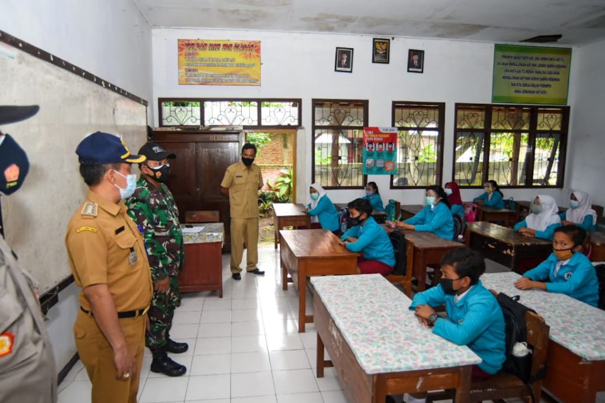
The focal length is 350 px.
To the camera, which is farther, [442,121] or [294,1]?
[442,121]

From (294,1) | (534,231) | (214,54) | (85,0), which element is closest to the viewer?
(85,0)

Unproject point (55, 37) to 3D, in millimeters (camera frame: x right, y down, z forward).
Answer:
(-1781, -1179, 2467)

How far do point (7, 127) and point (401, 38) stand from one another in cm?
649

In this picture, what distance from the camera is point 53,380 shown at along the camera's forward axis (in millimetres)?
971

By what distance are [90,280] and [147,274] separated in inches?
14.0

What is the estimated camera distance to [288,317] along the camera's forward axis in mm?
3585

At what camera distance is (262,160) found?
35.0ft

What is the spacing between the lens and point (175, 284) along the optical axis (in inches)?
110

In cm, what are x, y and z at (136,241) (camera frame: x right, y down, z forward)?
(-78, 19, 161)

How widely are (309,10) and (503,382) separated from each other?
519cm

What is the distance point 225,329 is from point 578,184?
7571 mm

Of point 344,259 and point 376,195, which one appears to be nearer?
point 344,259

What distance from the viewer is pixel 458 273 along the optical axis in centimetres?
189

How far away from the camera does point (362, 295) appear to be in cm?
221

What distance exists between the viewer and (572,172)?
7532mm

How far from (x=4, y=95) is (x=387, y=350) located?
91.5 inches

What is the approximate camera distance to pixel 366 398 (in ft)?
5.39

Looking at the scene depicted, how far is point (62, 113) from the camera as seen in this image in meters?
2.42

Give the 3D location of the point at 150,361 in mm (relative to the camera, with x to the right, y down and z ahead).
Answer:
(-1251, 1316, 2790)

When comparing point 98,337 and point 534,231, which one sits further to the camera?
point 534,231

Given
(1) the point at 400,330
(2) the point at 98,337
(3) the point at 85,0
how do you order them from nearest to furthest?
1. (2) the point at 98,337
2. (1) the point at 400,330
3. (3) the point at 85,0

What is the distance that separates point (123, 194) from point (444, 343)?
1.67 meters
